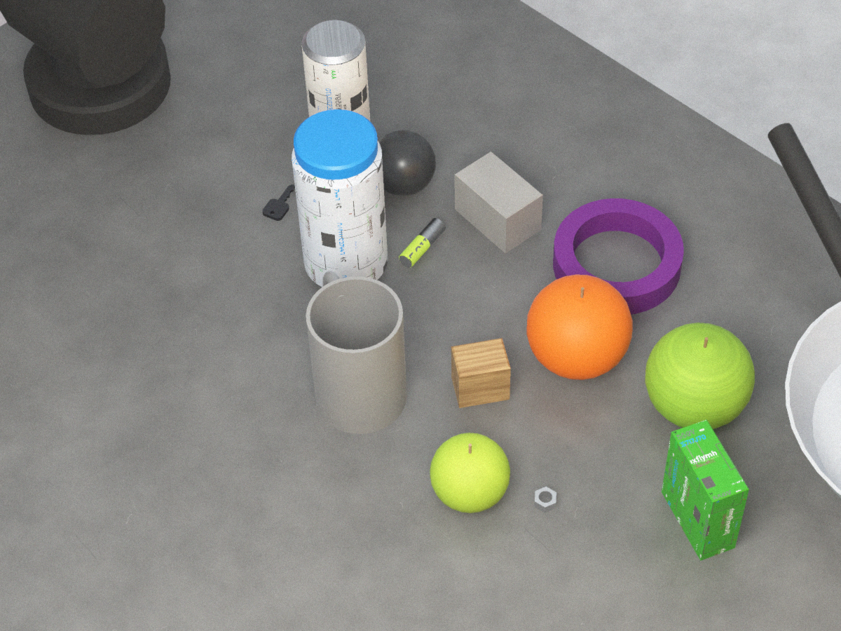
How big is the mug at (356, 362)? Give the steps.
Real size ~ 12.6 cm
Endpoints: (352, 277), (360, 433)
Size in pixels = sqrt((360 - 352)**2 + (433 - 277)**2) = 156 px
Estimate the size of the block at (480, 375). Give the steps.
Real size ~ 5.1 cm
Endpoints: (475, 342), (486, 403)
Size in pixels = sqrt((486 - 475)**2 + (403 - 342)**2) = 62 px
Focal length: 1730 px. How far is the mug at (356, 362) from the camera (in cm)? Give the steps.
Distance = focal length * real size / size in pixels = 1730 * 12.6 / 156 = 139.7 cm
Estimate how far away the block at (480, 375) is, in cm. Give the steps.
Distance = focal length * real size / size in pixels = 1730 * 5.1 / 62 = 142.3 cm
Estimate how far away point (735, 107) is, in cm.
240.6
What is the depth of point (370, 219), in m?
1.38
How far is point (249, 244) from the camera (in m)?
1.48
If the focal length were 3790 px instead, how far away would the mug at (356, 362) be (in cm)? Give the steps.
Distance = focal length * real size / size in pixels = 3790 * 12.6 / 156 = 306.1 cm
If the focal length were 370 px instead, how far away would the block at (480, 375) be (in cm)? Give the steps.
Distance = focal length * real size / size in pixels = 370 * 5.1 / 62 = 30.4 cm
